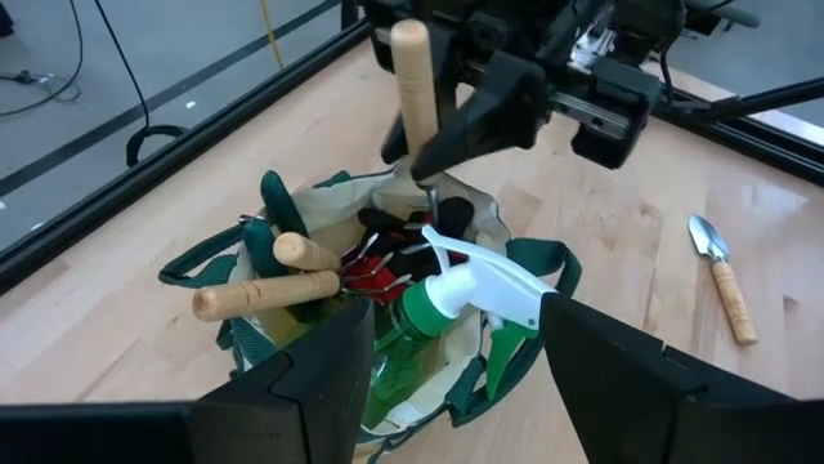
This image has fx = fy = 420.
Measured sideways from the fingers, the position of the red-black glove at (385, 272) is 29 millimetres left.
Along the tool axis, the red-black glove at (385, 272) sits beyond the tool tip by 143 millimetres.
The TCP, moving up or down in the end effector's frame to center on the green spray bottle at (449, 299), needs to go 50 millimetres down.
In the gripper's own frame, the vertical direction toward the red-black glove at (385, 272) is down.
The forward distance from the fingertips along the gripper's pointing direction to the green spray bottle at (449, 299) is 98 millimetres.
